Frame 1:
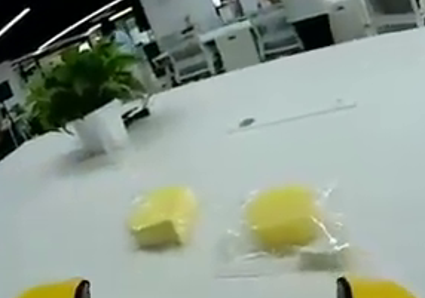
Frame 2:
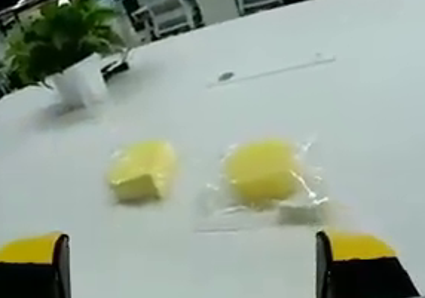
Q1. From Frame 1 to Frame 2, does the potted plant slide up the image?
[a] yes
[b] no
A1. a

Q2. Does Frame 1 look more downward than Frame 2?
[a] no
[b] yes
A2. a

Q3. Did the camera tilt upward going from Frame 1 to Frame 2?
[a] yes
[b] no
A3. b

